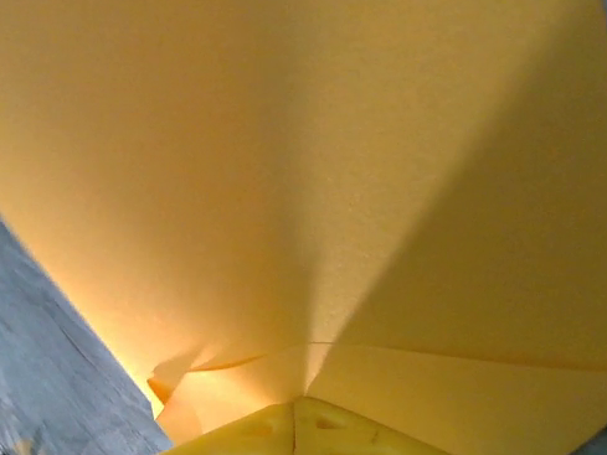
Judging by depth only, is the paper at 288,155 nearer to the viewer than pixel 85,94?
A: No B: Yes
-> B
Judging by depth only, is pixel 438,84 nearer to the viewer than pixel 98,370?
A: Yes B: No
-> A
Is distance camera to pixel 380,284 smaller than 10cm?
A: Yes B: No
-> A
Compute the norm of the vector from pixel 438,84 to pixel 380,284. Give it in centimeters.
-> 3cm.
Estimate the camera's range to pixel 503,428.
A: 6cm B: 9cm
-> A
For this image, determine the depth of pixel 471,398.
A: 9cm B: 6cm
-> B
Measure pixel 471,398 to the paper at 288,155, straight line.
A: 11cm B: 3cm C: 4cm D: 7cm
-> C
